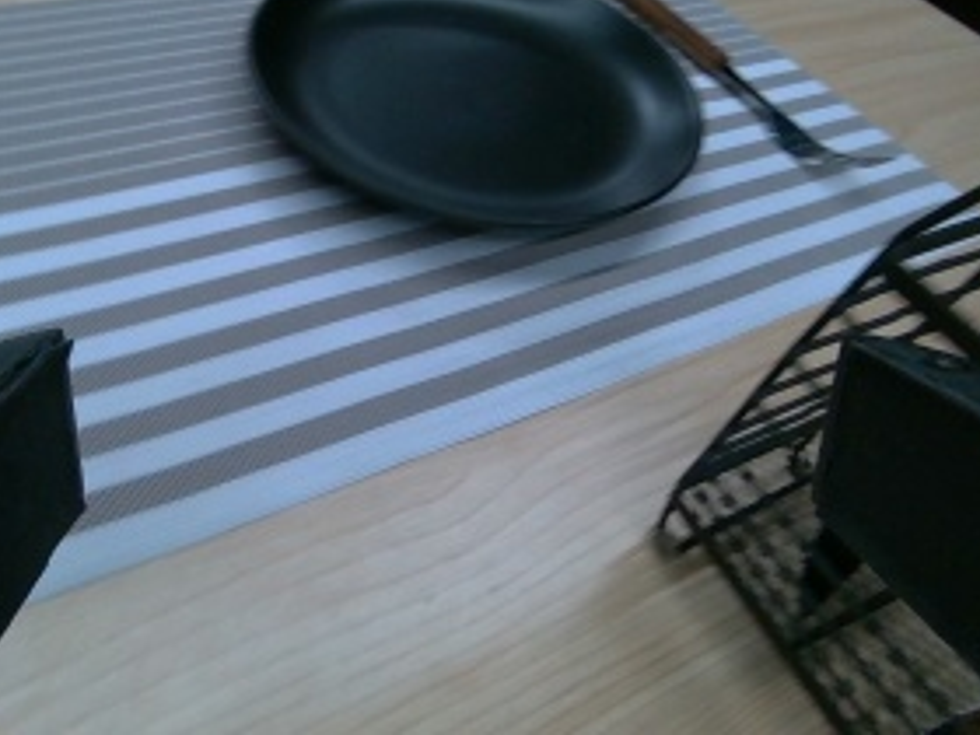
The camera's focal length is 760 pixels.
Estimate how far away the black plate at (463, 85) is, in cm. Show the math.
Actual size ≈ 20.4 cm
Edges: (252, 27), (693, 153)
Size in the image = √((693 − 252)² + (153 − 27)²) = 459 px
Depth = focal length × actual size / size in the image = 760 × 20.4 / 459 = 33.8 cm
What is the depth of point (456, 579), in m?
0.223
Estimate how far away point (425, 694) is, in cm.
20.2
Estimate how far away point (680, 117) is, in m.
0.352
